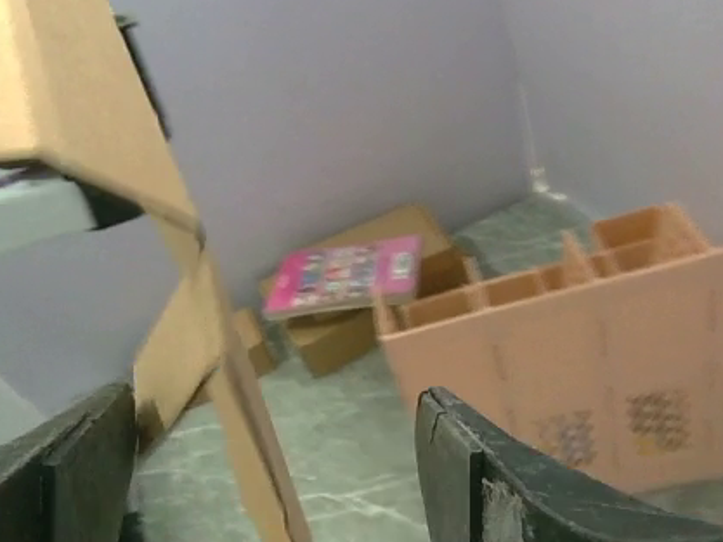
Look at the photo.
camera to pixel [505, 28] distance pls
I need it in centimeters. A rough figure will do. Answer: approx. 99 centimeters
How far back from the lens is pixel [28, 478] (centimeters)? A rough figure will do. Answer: approx. 9 centimeters
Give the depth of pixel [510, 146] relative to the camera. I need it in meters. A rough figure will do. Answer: approx. 1.09 meters
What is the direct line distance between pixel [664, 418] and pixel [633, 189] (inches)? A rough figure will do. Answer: approx. 15 inches
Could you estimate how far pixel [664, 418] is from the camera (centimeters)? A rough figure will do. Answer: approx. 60 centimeters
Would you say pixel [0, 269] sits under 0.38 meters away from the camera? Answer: nope
